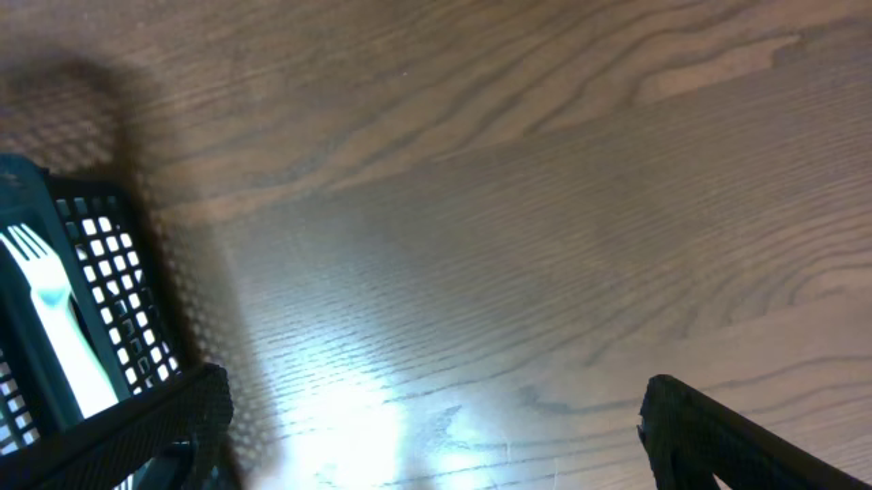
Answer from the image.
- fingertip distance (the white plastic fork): 31.6 centimeters
